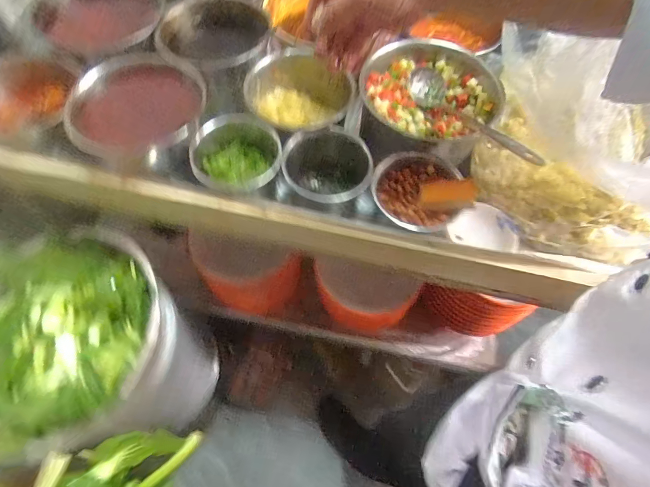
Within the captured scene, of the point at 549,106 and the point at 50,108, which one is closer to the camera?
the point at 549,106

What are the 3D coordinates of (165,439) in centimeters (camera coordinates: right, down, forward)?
(-15.4, 19.0, 35.4)

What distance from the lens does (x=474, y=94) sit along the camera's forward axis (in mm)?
531

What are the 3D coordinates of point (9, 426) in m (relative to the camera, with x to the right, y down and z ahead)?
(-0.410, 0.238, 0.474)

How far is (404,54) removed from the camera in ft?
1.765

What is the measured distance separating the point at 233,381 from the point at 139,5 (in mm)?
950

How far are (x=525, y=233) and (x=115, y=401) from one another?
625 mm

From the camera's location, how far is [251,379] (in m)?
1.114

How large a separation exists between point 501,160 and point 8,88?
686mm

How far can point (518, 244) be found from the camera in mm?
498

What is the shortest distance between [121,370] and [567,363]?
56.1 centimetres

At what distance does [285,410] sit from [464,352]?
0.591m

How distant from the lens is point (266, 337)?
110.8 centimetres

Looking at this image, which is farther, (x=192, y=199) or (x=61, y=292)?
(x=61, y=292)

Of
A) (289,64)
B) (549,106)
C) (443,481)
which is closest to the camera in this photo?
(549,106)

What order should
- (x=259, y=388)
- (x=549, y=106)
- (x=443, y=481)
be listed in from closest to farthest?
(x=549, y=106) < (x=443, y=481) < (x=259, y=388)

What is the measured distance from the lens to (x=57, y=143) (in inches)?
19.79

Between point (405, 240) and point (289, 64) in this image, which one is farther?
point (289, 64)

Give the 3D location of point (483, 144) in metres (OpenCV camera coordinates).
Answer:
(0.225, -0.141, 0.519)

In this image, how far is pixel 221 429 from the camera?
3.688 ft

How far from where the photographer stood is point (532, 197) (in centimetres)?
49.4

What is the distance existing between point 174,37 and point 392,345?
0.734m

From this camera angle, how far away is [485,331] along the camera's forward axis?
29.75 inches
